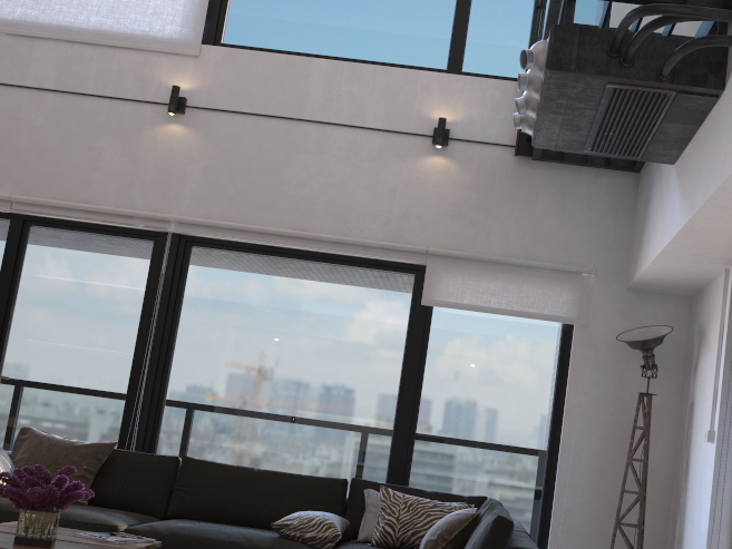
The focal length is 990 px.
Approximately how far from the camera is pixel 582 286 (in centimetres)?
601

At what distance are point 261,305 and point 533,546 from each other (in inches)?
116

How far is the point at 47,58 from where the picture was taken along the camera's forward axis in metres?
6.67

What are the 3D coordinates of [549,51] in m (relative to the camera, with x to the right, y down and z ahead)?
(0.74, -0.90, 3.99)

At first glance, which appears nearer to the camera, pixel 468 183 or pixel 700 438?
pixel 700 438

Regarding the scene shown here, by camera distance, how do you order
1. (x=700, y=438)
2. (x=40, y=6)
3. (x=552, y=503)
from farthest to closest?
(x=40, y=6) > (x=552, y=503) > (x=700, y=438)

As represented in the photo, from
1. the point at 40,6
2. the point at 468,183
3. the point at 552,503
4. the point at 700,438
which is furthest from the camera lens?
the point at 40,6

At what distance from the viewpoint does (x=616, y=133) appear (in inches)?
178

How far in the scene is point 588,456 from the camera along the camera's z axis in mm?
5827

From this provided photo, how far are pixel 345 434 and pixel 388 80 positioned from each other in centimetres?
227

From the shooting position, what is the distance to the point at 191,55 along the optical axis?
6.56 metres

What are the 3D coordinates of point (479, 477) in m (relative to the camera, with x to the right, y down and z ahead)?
(0.69, 1.24, 5.95)

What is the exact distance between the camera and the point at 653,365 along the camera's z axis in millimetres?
5612

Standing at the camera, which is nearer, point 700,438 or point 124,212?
point 700,438

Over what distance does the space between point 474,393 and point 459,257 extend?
848mm

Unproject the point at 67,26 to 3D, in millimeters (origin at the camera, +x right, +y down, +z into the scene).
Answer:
(-1930, -1609, 6688)

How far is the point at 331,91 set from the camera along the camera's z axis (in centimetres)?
643

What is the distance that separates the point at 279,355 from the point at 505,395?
143 centimetres

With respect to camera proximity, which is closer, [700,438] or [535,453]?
[700,438]

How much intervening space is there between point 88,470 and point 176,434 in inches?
31.3

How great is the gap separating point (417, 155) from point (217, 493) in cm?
241

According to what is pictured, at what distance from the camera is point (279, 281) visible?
6316 mm

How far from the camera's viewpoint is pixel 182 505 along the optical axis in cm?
548
